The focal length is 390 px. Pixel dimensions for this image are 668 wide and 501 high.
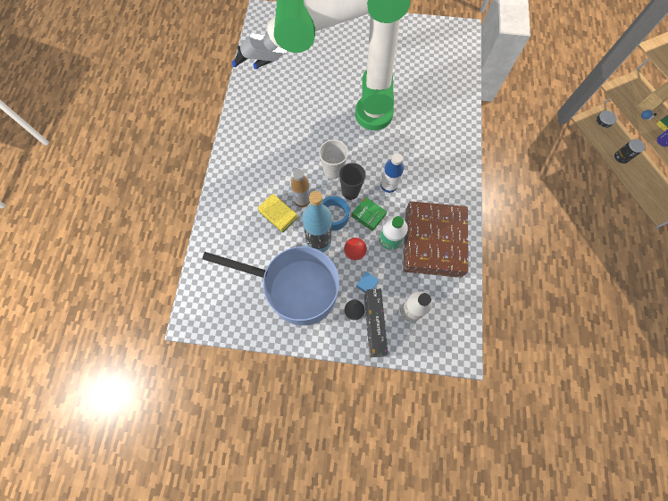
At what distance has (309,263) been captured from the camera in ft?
3.807

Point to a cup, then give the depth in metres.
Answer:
[333, 156], 1.243 metres

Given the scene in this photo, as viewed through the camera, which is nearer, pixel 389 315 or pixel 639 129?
pixel 389 315

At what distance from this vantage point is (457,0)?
2.344m

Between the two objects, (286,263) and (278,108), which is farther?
(278,108)

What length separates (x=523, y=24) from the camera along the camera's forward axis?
172.9 cm

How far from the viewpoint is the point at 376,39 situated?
1006mm

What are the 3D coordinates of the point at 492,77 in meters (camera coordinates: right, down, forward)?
(0.781, -0.854, 1.950)

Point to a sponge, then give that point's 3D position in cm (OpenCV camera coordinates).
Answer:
[277,212], at (-17.2, -11.2, 117.9)

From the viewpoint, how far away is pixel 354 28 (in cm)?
145.9

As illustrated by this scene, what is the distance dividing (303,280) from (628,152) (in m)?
1.783

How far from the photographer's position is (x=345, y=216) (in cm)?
116.2

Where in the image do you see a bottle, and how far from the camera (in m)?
[317, 223], 0.980 m

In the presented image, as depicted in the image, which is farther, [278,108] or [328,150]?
[278,108]

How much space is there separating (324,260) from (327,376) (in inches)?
29.66

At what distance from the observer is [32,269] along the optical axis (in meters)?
1.782

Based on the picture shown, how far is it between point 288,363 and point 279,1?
4.275ft

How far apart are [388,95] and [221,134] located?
0.560 m

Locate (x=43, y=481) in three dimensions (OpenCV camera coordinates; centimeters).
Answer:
(-113.5, 90.3, 150.9)

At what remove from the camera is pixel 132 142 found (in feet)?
6.578
